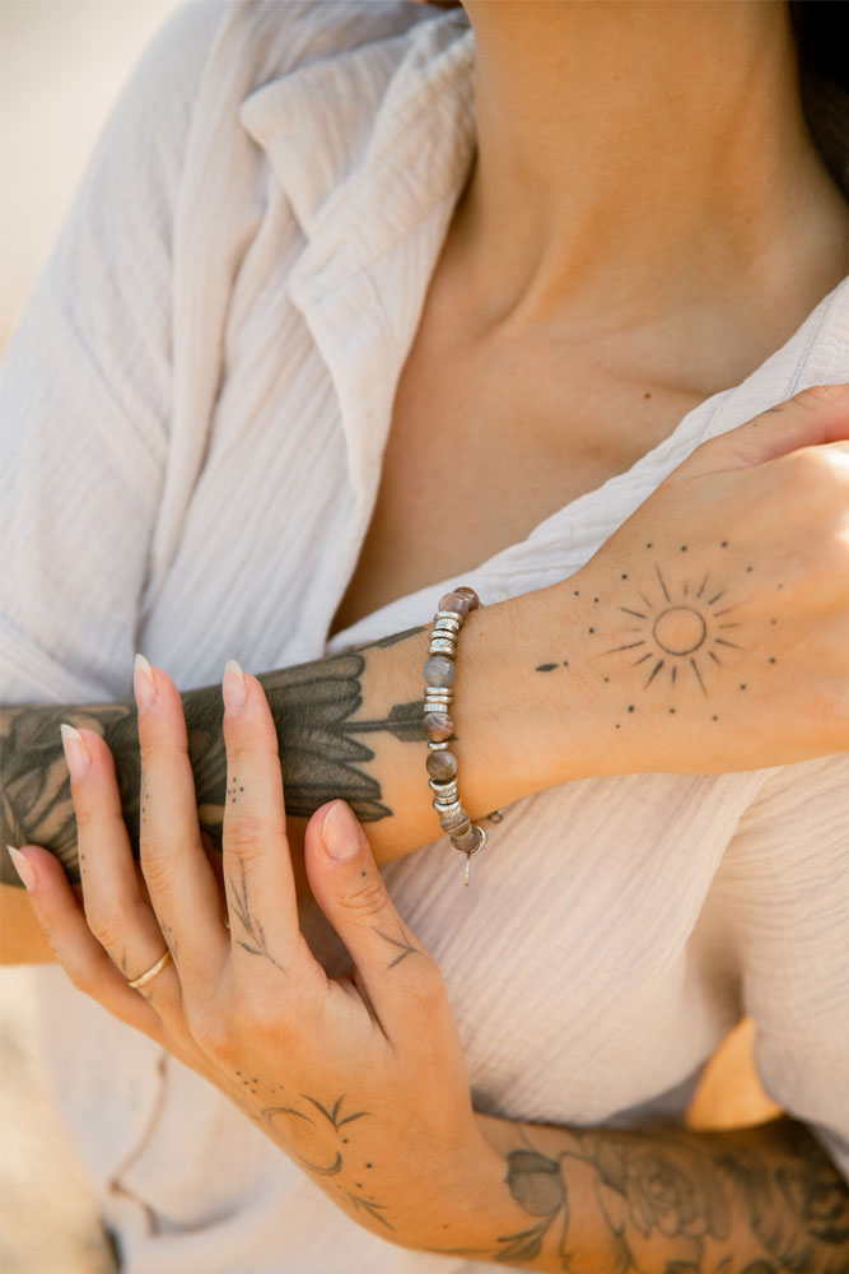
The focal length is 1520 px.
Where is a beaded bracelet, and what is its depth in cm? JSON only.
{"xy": [444, 724], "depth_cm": 31.9}
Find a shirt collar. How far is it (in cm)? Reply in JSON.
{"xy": [369, 205], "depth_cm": 40.6}
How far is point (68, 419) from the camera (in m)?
0.394
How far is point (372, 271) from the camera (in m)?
0.408
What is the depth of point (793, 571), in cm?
29.1
